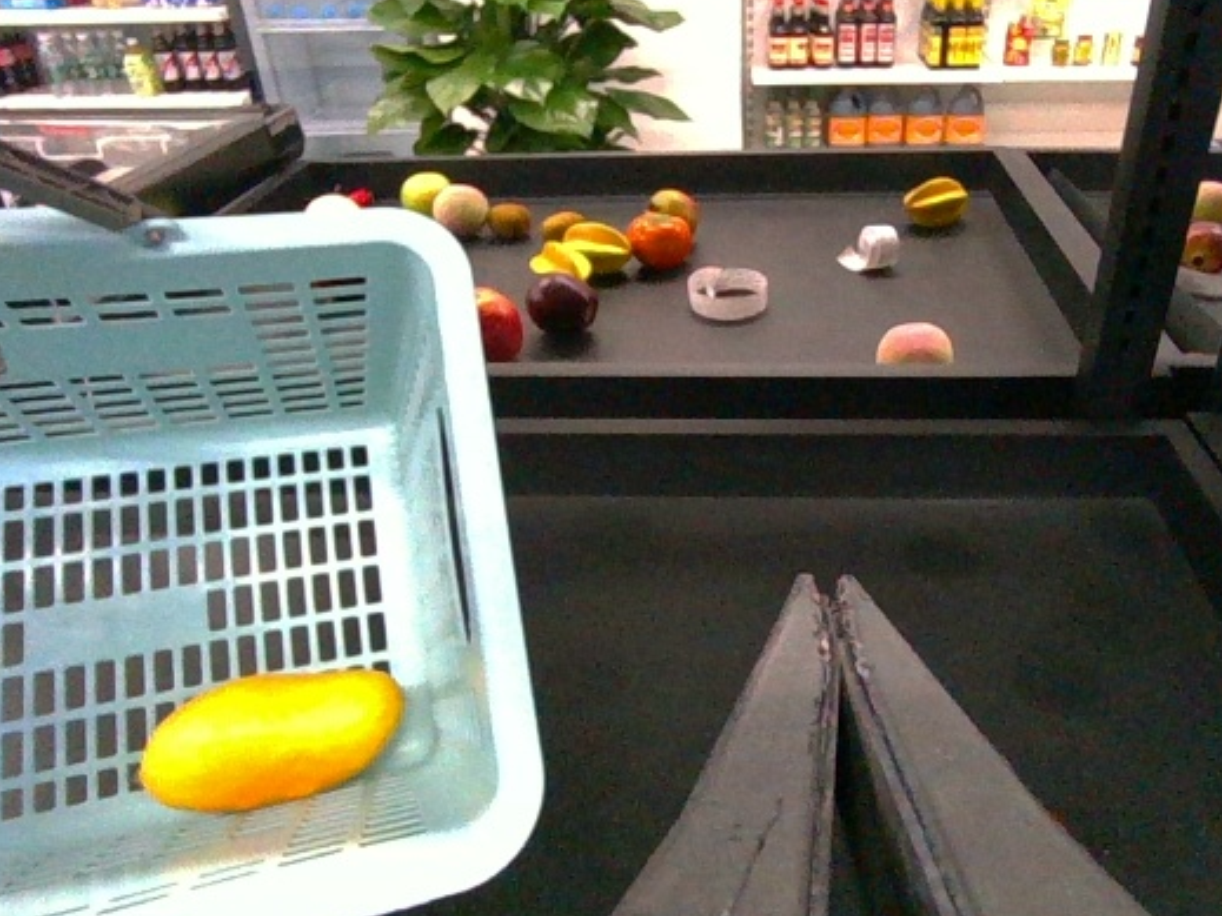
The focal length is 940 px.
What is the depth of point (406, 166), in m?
1.562
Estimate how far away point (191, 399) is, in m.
0.497
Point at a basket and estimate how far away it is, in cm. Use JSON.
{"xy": [236, 476], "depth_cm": 54.5}
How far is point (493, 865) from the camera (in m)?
0.345
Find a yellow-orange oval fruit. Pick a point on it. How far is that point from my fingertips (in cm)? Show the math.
Where the fingertips would meet: pixel (800, 599), depth ≈ 10.0 cm
Yellow-orange oval fruit: pixel (262, 740), depth ≈ 45.5 cm
Forward = object depth - fingertip depth = 45.5 - 10.0 = 35.5 cm
Right of the fingertips ≈ -23.5 cm
Down from the fingertips ≈ 15.0 cm
Straight-line distance = √(forward² + right² + down²) = √(35.5² + (-23.5)² + 15.0²) = 45.1 cm
